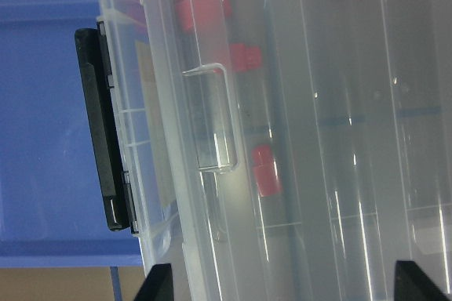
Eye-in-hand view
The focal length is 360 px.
Input: How far apart sideways are the gripper tips and the blue tray at (52,222), and in what direction, in cm?
Output: 27.6 centimetres to the left
Input: How much further along its pointing direction must the tool tip go to reach the level of the blue tray at (52,222), in cm?
Output: 30.3 centimetres
